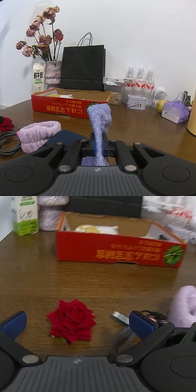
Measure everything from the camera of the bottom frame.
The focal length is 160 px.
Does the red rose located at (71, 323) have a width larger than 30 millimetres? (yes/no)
yes
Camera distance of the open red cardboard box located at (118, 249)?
339 millimetres
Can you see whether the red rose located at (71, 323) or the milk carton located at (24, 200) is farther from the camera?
the milk carton
